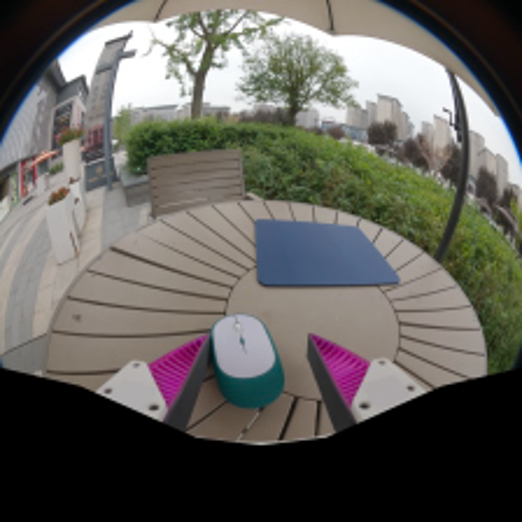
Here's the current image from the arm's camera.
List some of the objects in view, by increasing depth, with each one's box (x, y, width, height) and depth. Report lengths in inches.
dark blue mouse pad: [256, 219, 145, 68]; 13.3 in
brown slatted chair: [147, 149, 107, 70]; 33.9 in

